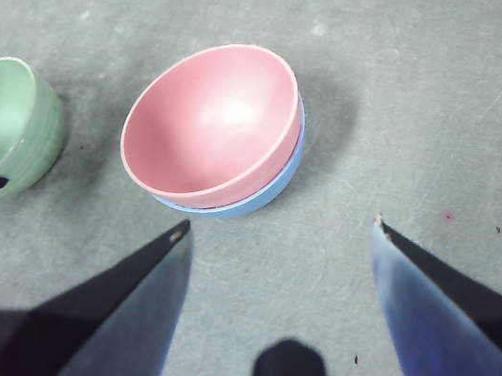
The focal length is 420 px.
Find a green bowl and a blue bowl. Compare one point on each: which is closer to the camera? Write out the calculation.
Green bowl: pixel (16, 95), depth ~ 45.8 cm
Blue bowl: pixel (261, 197), depth ~ 31.7 cm
Depths: 31.7 < 45.8
Answer: blue bowl
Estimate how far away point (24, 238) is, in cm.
42.1
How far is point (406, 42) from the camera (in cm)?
43.5
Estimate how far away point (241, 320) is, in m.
0.343
